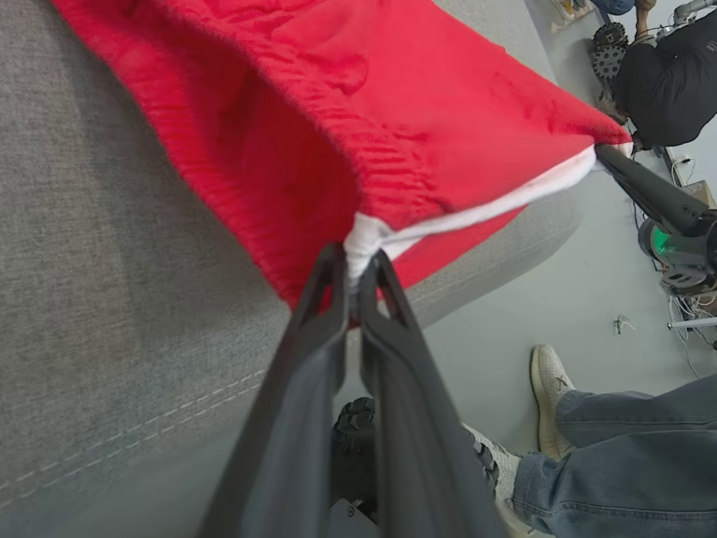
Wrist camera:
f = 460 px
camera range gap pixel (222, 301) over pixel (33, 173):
1.9 in
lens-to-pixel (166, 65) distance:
5.3 in
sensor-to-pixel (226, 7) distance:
5.9 in
